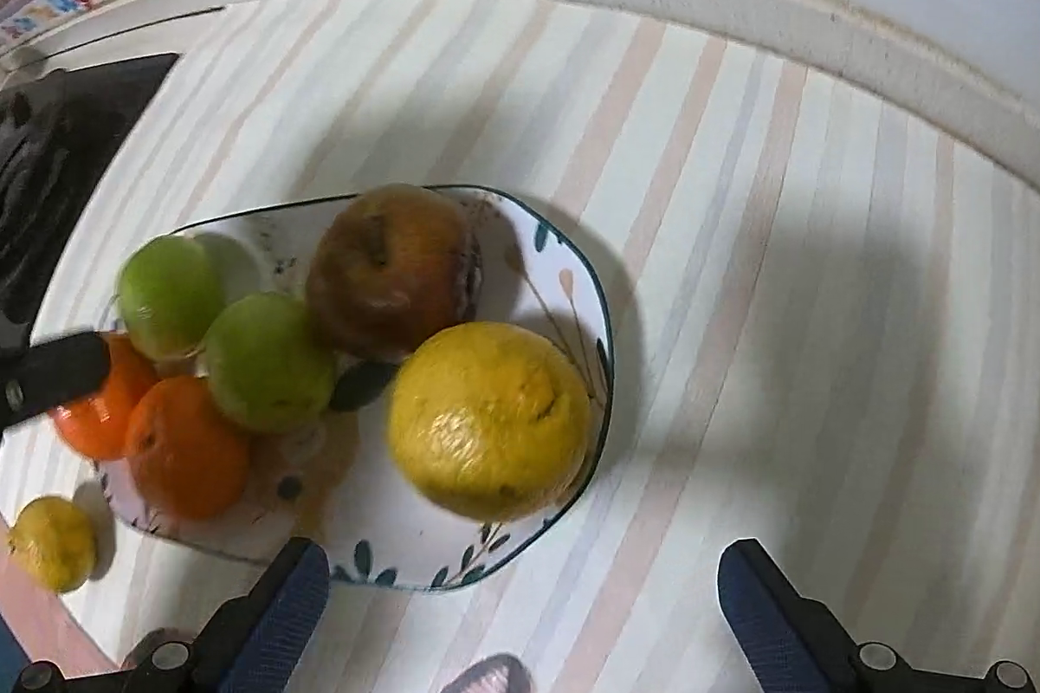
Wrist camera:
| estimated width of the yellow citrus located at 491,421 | 61 millimeters. |
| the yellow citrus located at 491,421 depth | 144 millimeters. |
